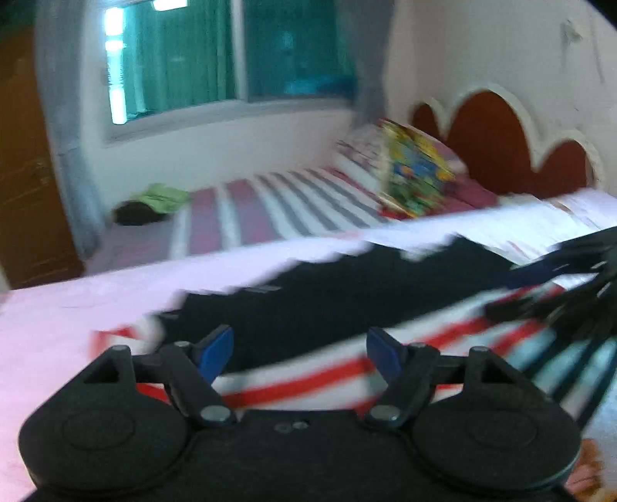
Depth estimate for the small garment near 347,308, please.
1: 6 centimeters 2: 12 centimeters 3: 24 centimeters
3: 24 centimeters
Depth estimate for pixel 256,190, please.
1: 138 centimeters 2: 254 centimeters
1: 138 centimeters
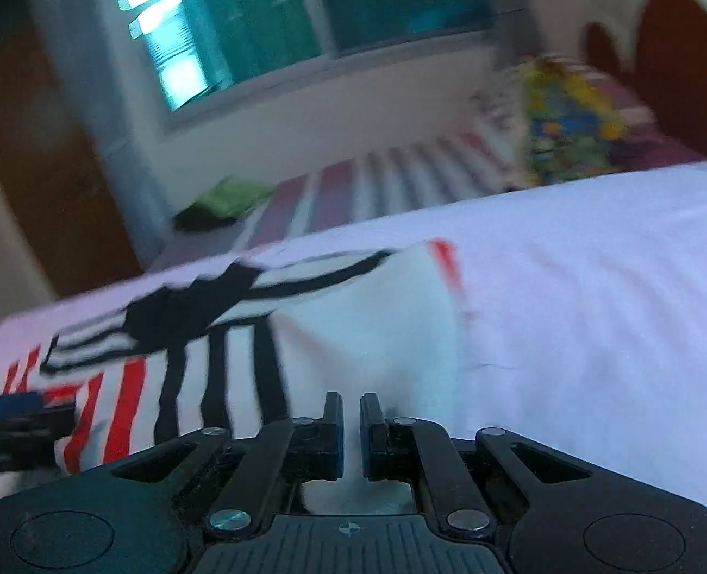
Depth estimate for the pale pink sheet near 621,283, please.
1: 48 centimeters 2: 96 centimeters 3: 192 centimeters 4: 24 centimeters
4: 24 centimeters
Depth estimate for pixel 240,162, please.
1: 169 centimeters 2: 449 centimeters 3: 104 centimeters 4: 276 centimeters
1: 169 centimeters
